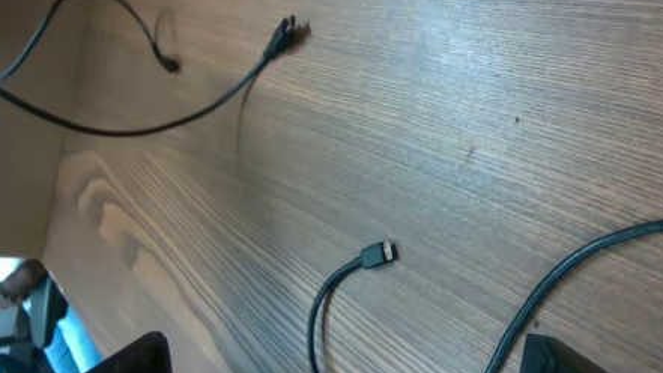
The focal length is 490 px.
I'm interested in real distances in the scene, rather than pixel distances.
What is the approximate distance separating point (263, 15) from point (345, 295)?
27.5 cm

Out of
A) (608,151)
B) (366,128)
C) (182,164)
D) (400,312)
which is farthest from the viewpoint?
(182,164)

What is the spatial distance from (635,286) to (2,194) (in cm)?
88.9

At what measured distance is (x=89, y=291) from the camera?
2.334 ft

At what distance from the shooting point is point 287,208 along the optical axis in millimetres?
423

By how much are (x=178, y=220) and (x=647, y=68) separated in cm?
46.6

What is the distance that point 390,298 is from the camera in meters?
0.340

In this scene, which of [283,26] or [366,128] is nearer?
[366,128]

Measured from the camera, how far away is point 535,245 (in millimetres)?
271

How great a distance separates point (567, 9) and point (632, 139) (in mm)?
83

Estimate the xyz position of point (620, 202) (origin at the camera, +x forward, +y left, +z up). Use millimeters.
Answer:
(242, -148, -8)

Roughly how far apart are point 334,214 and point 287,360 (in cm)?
13.1

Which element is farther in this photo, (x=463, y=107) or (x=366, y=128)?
(x=366, y=128)

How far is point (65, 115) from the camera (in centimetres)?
82.1

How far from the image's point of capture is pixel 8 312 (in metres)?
2.227

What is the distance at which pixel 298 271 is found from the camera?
408 millimetres

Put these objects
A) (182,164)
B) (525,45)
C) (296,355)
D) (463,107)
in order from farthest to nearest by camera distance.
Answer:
1. (182,164)
2. (296,355)
3. (463,107)
4. (525,45)

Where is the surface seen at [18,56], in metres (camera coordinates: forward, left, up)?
(0.754, 0.473, 0.198)

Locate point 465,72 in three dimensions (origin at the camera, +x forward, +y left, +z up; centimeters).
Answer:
(31.0, -8.7, 7.3)

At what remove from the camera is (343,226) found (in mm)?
376

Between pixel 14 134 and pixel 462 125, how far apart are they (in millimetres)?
755

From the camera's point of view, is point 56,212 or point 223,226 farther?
point 56,212

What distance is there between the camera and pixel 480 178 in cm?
29.7
